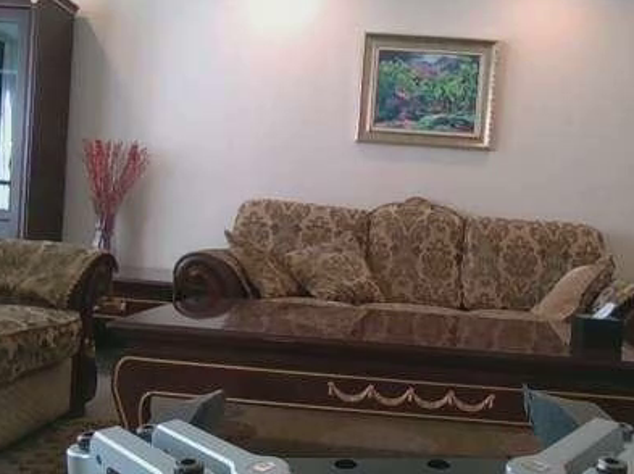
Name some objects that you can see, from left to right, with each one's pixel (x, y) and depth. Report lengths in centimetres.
dark wooden side table: [133, 289], 301.4 cm
patterned cushion: [266, 273], 307.8 cm
patterned cushion: [278, 228], 350.4 cm
patterned cushion: [337, 270], 325.5 cm
framed landscape painting: [415, 91], 373.6 cm
patterned cushion: [415, 245], 347.2 cm
patterned cushion: [508, 265], 338.9 cm
patterned cushion: [579, 287], 298.0 cm
black tissue box: [591, 336], 185.8 cm

